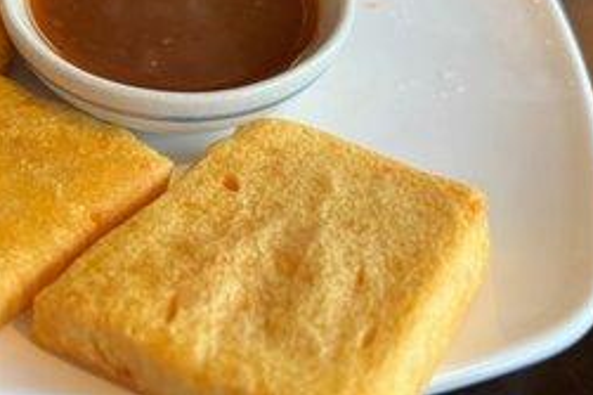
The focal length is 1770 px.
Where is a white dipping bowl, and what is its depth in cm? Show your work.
Position in the image: (150, 98)
Edges: (3, 3), (348, 13)
Span in the image = √((348 − 3)² + (13 − 3)²) = 345 px
Physical span ≈ 7.5 cm
Depth = focal length × physical span / span in the image = 1770 × 7.5 / 345 = 38.5 cm
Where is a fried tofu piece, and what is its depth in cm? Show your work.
Position in the image: (279, 292)
Edges: (34, 315), (483, 273)
Span in the image = √((483 − 34)² + (315 − 273)²) = 451 px
Physical span ≈ 8.4 cm
Depth = focal length × physical span / span in the image = 1770 × 8.4 / 451 = 33.0 cm
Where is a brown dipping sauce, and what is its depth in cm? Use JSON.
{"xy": [173, 1], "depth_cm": 40.0}
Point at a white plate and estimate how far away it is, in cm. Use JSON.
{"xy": [388, 91], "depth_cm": 39.8}
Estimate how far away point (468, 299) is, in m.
0.34
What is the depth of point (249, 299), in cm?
33.0
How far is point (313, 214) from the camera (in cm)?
34.7
